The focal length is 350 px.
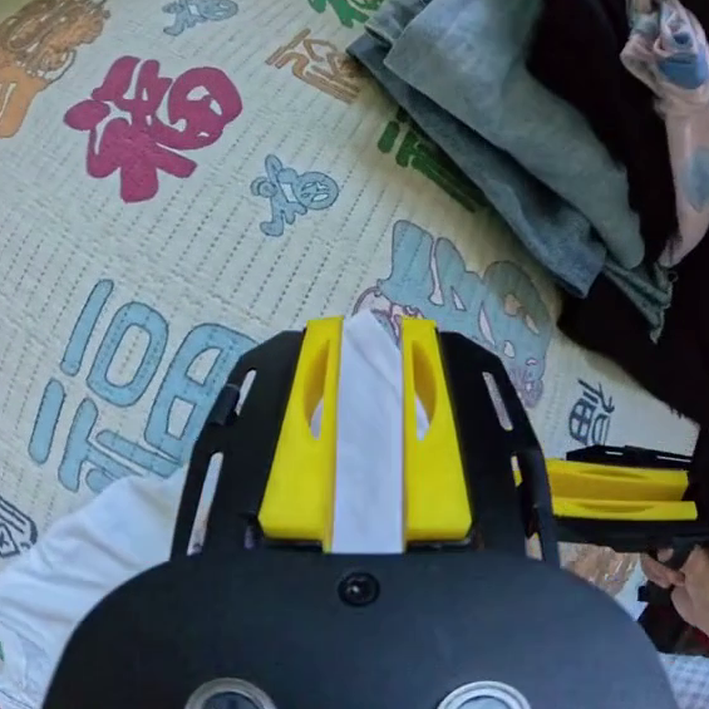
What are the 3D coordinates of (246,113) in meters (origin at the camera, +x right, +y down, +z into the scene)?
(-0.072, -0.153, 0.188)

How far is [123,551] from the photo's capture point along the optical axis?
0.162m

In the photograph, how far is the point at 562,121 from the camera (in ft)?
0.551

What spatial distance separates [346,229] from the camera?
0.204 m

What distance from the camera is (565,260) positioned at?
0.662 feet

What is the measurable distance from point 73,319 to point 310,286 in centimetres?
13.8

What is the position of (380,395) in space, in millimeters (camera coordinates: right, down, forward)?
(15, 24, 206)

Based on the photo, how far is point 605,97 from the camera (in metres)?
0.147

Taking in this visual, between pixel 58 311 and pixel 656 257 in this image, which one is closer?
pixel 58 311

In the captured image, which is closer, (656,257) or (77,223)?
(77,223)

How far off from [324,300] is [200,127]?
0.451ft

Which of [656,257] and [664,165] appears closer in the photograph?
[664,165]

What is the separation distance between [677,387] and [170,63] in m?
0.548

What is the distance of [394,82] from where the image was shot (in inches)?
7.69

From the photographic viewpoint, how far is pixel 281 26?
194 millimetres

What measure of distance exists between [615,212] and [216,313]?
0.268 metres

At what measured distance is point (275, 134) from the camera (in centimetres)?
19.3

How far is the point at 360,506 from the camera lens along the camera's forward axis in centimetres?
20.0

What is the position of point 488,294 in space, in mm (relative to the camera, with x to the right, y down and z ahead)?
(93, -40, 229)

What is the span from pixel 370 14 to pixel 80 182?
0.893 feet

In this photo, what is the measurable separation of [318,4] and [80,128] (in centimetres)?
21.6
